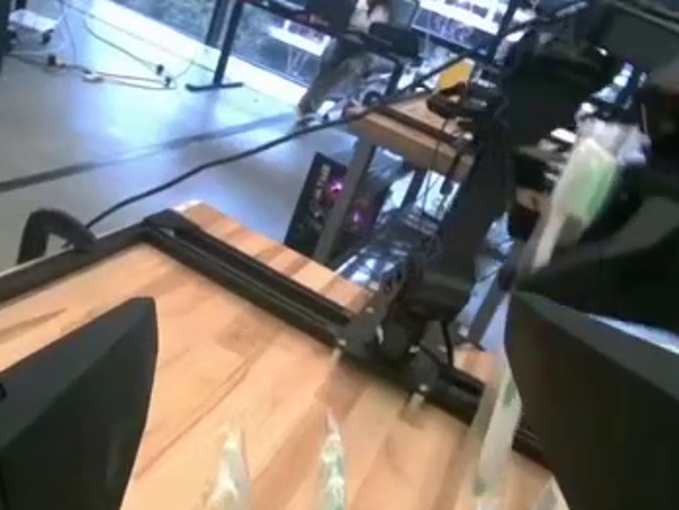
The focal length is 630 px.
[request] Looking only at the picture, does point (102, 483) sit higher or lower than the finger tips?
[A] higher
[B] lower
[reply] B
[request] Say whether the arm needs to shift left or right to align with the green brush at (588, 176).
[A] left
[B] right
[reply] B
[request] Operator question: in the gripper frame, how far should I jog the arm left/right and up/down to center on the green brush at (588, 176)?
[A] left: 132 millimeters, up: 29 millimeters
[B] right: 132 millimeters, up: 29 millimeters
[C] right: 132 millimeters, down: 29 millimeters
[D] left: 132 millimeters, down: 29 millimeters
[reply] C
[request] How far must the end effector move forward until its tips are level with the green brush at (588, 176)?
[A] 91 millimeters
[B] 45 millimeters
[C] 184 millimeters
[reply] C
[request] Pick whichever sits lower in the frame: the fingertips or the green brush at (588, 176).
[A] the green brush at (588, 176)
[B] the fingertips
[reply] B
